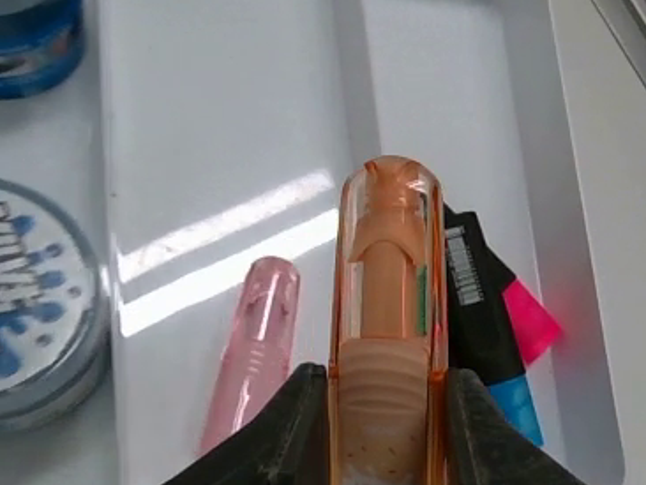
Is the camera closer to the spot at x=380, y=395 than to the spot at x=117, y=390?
Yes.

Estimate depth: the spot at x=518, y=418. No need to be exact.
Approximately 27 centimeters.

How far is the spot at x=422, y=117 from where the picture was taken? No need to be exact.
Approximately 33 centimeters.

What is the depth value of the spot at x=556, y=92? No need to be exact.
Approximately 32 centimeters.

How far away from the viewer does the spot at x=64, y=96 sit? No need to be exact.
Approximately 29 centimeters.

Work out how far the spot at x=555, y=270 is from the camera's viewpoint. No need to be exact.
Approximately 31 centimeters.

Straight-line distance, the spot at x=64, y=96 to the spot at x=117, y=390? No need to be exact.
Approximately 12 centimeters.

